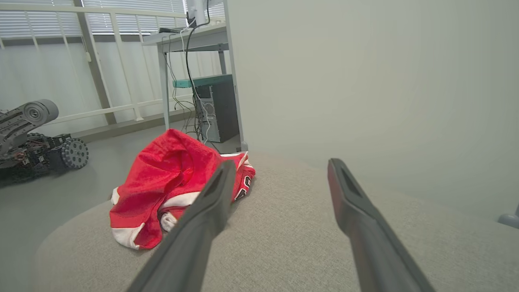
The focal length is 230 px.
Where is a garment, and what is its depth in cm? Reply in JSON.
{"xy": [174, 166], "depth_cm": 37.7}
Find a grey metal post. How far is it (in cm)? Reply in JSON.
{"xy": [94, 70], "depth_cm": 176.5}
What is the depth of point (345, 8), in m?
0.612
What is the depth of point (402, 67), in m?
0.564
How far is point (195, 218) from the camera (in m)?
0.072
